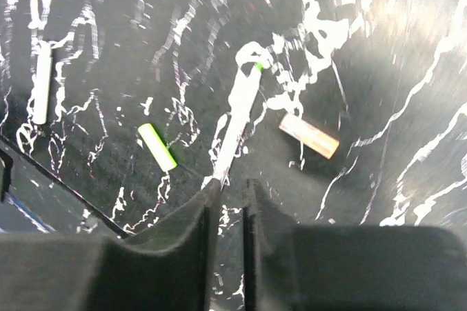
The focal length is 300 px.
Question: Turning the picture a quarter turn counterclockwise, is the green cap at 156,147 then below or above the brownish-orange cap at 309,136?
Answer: below

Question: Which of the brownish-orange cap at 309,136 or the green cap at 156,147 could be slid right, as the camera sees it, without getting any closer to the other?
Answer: the brownish-orange cap

